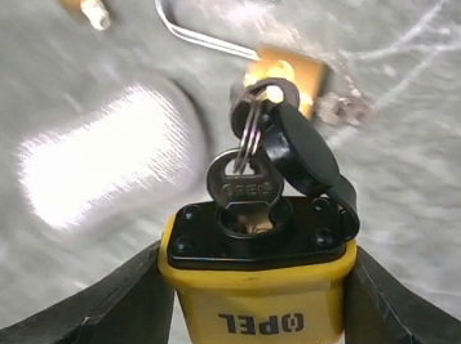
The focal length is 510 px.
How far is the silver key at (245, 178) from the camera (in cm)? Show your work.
Actual size ≈ 1.9 cm
Edge pixels: (207, 178), (282, 178)
Size in pixels = 282 - 207 = 75 px
Depth = focal length × actual size / size in pixels = 510 × 1.9 / 75 = 12.9 cm
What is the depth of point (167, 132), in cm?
34.6
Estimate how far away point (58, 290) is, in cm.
40.0
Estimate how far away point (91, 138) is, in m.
0.36
